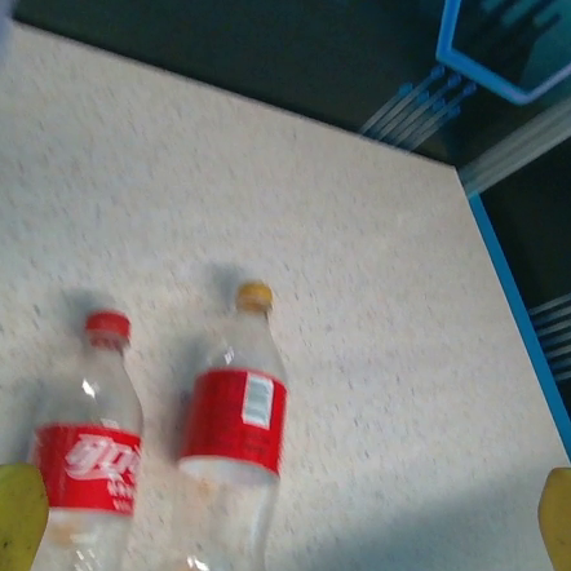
> Which is it in the photo: is the red-capped bottle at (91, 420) to the left or to the right of the gold cap at (253, 296)? Answer in JSON.
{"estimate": "left"}
> The red-capped bottle won't move. To reach it, does the gold cap at (253, 296) go up or down in the image? Answer in JSON.
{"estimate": "down"}
> would the gripper's fingertips end up short of the red-capped bottle after going 30 cm forward? Answer in JSON.
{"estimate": false}
> Would 40 cm of travel straight ahead put the fingertips further forward than the gold cap at (253, 296)? Answer in JSON.
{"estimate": true}
